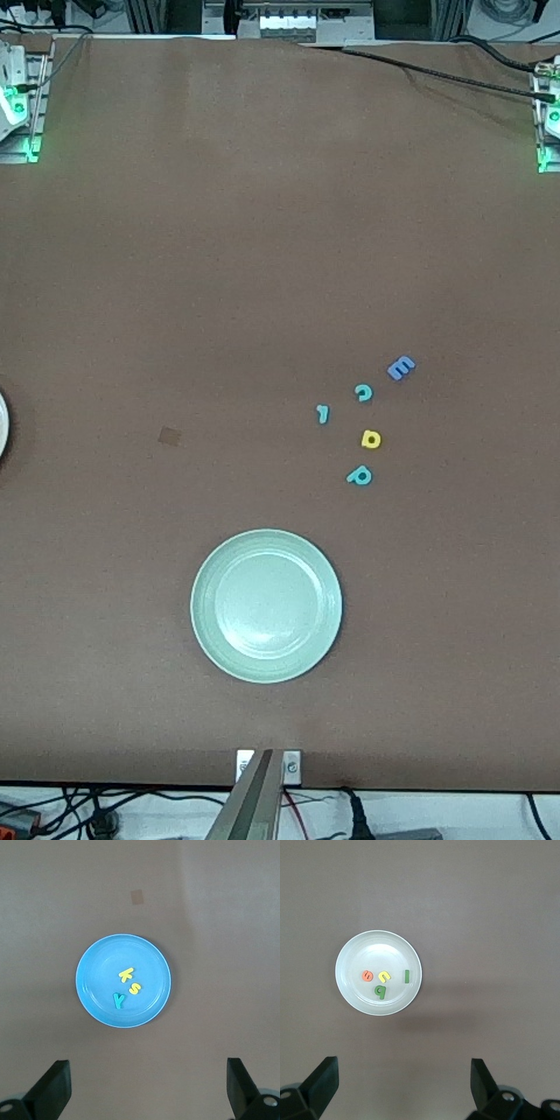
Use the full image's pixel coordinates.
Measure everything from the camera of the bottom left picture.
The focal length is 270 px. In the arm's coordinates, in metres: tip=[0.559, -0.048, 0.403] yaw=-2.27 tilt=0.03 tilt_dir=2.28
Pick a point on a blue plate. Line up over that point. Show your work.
Blue plate: at (152, 1002)
Going straight down, the gripper lands at: (162, 971)
Gap right in the image ≈ -0.026 m
Gap up in the image ≈ -0.067 m
Image right, in the arm's axes = (cos(yaw), sin(yaw)) = (cos(-2.27), sin(-2.27)) = (-0.644, -0.765)
Image up, in the arm's axes = (-sin(yaw), cos(yaw)) = (0.765, -0.644)
Move = gap right × image right + gap up × image up = -0.026 × (-0.644, -0.765) + (-0.067) × (0.765, -0.644) = (-0.035, 0.063) m
Target = tip + move = (0.559, -0.048) + (-0.035, 0.063) = (0.524, 0.015) m
Length of the move = √((-0.035)² + 0.063²) = 0.072 m
Lined up before moving (within 0.02 m)? 0.072 ≥ 0.02, so no
